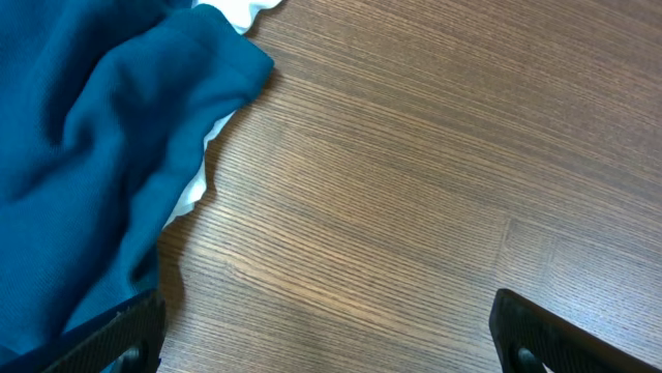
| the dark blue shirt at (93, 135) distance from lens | 6 inches |
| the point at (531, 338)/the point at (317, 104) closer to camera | the point at (531, 338) |
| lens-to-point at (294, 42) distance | 9 inches |
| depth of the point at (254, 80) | 8 inches |
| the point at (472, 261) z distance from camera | 9 inches |
